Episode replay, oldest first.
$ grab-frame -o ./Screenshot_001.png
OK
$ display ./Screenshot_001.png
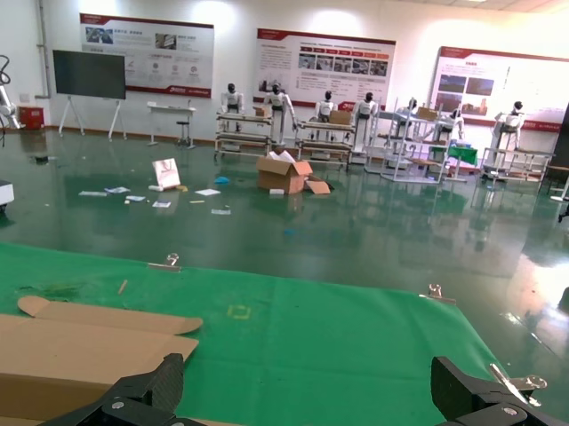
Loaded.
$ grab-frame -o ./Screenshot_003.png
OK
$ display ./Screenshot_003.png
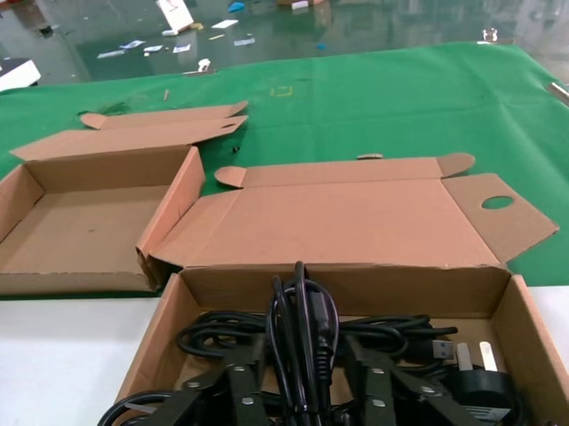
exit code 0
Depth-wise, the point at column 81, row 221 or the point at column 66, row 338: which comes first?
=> point at column 66, row 338
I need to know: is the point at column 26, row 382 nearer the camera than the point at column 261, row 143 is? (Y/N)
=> Y.
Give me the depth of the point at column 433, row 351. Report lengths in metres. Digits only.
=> 0.24
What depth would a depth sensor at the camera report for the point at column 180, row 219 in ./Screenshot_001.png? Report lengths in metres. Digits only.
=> 3.31
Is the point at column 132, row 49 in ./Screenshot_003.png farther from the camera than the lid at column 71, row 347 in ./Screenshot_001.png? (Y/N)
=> Y.
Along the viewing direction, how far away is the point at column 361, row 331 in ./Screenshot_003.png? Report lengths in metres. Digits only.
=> 0.25
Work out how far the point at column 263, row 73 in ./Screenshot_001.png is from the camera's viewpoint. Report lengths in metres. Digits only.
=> 7.41
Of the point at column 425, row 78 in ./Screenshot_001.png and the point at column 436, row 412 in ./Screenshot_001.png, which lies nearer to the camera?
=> point at column 436, row 412 in ./Screenshot_001.png
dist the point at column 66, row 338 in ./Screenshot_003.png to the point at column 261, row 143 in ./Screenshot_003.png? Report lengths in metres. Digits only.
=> 0.34
